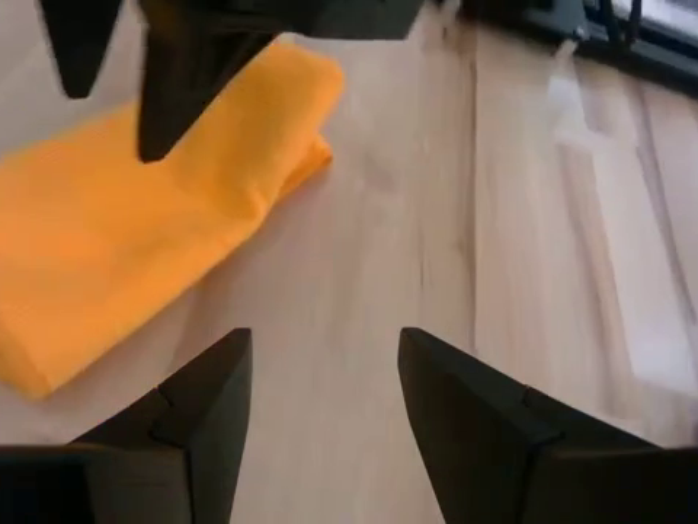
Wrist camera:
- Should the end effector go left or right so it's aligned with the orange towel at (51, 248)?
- left
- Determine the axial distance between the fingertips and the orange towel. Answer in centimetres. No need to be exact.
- 9 cm
